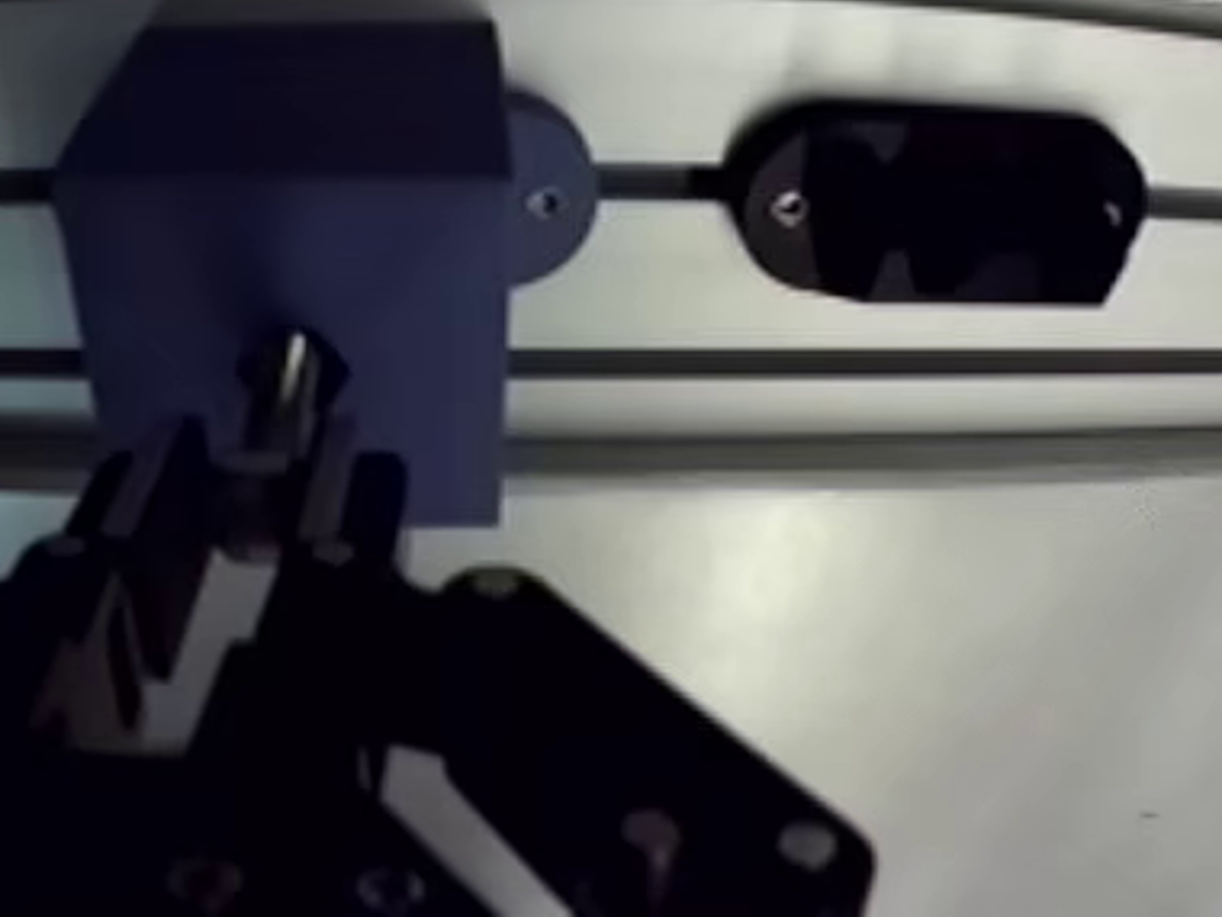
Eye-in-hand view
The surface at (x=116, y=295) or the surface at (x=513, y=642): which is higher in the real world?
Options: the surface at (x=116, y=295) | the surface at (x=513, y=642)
the surface at (x=513, y=642)
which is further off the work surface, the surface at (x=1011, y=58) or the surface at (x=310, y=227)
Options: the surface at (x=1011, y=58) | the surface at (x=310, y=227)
the surface at (x=310, y=227)
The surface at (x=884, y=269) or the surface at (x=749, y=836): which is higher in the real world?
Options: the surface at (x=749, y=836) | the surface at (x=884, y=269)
the surface at (x=749, y=836)
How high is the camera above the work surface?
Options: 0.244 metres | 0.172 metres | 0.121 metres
0.244 metres
